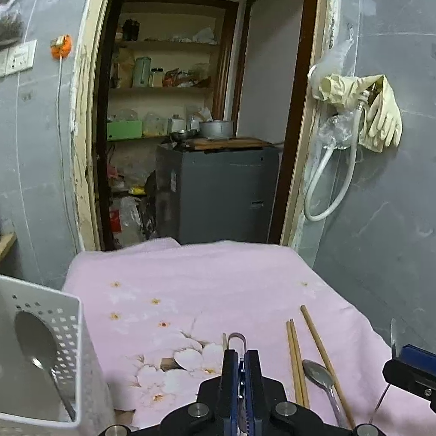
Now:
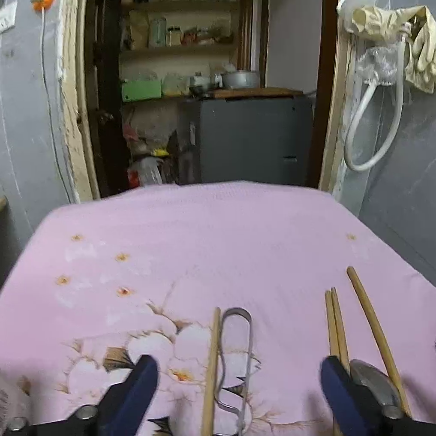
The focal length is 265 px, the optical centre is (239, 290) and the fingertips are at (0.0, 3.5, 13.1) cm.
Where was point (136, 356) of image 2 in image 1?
[182, 363]
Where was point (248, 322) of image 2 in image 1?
[243, 340]
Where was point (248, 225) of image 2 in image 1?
[235, 278]
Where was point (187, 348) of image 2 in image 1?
[210, 356]
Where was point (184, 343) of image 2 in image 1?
[207, 353]
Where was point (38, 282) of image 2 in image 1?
[95, 317]
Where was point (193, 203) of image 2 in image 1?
[195, 260]
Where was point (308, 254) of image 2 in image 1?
[275, 297]
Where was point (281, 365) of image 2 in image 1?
[263, 363]
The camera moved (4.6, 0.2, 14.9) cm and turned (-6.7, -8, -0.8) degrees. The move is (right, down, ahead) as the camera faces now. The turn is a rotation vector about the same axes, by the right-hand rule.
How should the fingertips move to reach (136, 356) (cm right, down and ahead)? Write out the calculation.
In image 1: (182, 363)
Lens distortion: large, but it mostly cancels out here
Corrected for the turn = (182, 363) rotated by (6.7, 8, 0.8) degrees = (220, 329)
Shift in x = 220 − 136 = 84 px
Pixels from centre = 220 − 239 = -19 px
Depth = (focal length × move right − pixels from centre × move ahead) / shift = (265 × 4.6 − (-19) × 14.9) / 84 = (1219 − (-283.1)) / 84 = 1502.1 / 84 = 17.9 cm
Right of the camera ≈ -7.5 cm
Down from the camera ≈ 4.9 cm
From the fingertips = (right, down, depth) − fingertips = (-7.5, 4.9, 17.9) − (0.0, 3.5, 13.1) = (-7.5, 1.4, 4.8) cm
If I closed now, would that point be between the fingertips? no
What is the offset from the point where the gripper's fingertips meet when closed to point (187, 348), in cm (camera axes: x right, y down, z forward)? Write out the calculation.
In image 1: (210, 356)
Lens distortion: small
Corrected for the turn = (210, 356) rotated by (6.7, 8, 0.8) degrees = (247, 323)
Shift in x = 247 − 187 = 60 px
Pixels from centre = 247 − 239 = 8 px
Depth = (focal length × move right − pixels from centre × move ahead) / shift = (265 × 4.6 − 8 × 14.9) / 60 = (1219 − 119.2) / 60 = 1099.8 / 60 = 18.3 cm
Right of the camera ≈ -3.7 cm
Down from the camera ≈ 4.2 cm
From the fingertips = (right, down, depth) − fingertips = (-3.7, 4.2, 18.3) − (0.0, 3.5, 13.1) = (-3.7, 0.7, 5.2) cm
If I closed now, would that point be between the fingertips? no
